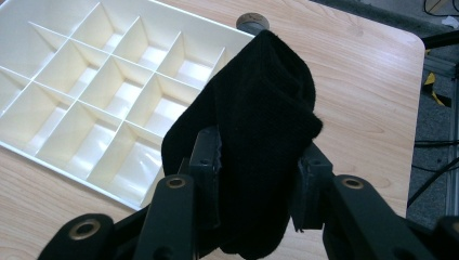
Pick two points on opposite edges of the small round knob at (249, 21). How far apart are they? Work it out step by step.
True size: about 4.9 cm
Edge pixels: (238, 18), (269, 29)
Size in the image = sqrt((269 - 238)^2 + (29 - 18)^2) = 33 px
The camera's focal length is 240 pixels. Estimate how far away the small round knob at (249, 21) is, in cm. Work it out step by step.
Distance from the camera = focal length * true size / size in the image = 240 * 4.9 / 33 = 35.6 cm
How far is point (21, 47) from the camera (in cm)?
28.0
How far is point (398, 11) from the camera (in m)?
1.194
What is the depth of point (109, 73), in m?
0.276
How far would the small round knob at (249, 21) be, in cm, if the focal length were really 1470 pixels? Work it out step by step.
Distance from the camera = focal length * true size / size in the image = 1470 * 4.9 / 33 = 218.3 cm
